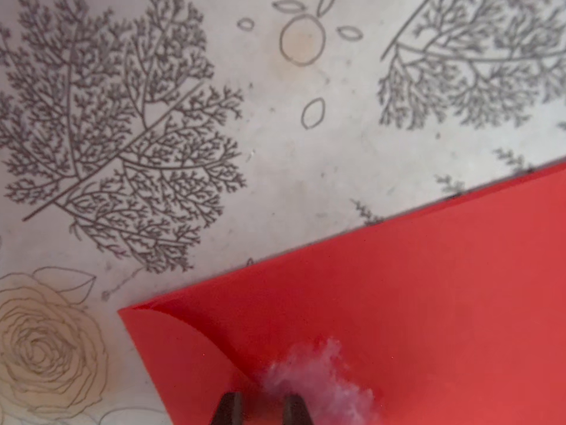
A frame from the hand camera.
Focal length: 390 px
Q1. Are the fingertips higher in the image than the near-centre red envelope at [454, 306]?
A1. No.

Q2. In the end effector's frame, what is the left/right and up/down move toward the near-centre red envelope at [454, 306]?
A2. 0.041 m right, then 0.024 m up.

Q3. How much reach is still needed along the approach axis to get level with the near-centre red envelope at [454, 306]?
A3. Approximately 0.006 m.

